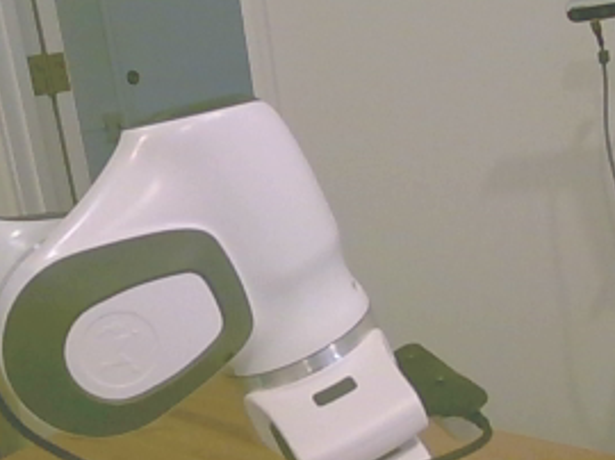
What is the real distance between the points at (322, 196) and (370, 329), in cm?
7.1
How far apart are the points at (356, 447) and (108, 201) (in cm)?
15.7
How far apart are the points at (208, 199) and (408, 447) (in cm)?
14.7
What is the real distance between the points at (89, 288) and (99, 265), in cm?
1.2
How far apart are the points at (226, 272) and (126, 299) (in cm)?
4.7
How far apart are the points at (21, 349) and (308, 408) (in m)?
0.132
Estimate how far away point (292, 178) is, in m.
0.424
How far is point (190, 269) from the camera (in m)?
0.391
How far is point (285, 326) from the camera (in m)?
0.430
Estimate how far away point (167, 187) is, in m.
0.404
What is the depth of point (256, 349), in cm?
43.1
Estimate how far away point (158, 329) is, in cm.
38.7
